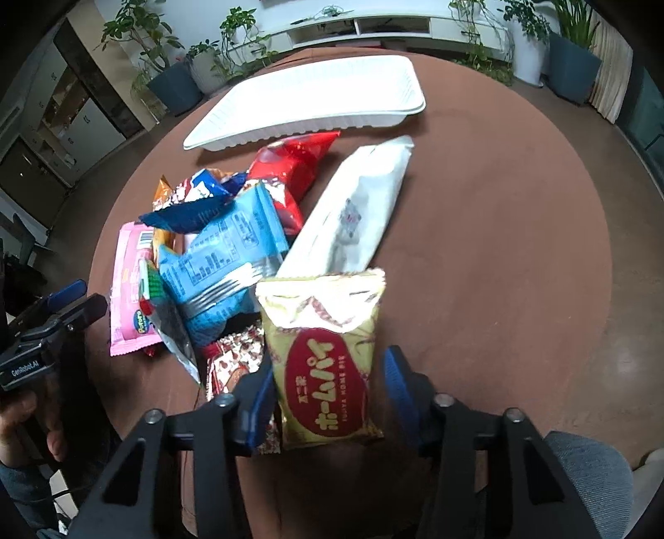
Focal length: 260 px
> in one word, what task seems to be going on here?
sorting
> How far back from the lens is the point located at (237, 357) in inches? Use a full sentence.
From the lens, the point located at (237, 357) is about 5.7 inches away.
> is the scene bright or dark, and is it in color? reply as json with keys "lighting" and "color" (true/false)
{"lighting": "bright", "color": true}
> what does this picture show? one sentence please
a pile of colorful snack packets and a white plastic tray sit on a round brown table, with black and blue gripper jaws reaching in from the bottom edge.
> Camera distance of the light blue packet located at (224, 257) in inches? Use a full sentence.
The depth at the light blue packet located at (224, 257) is 5.3 inches.
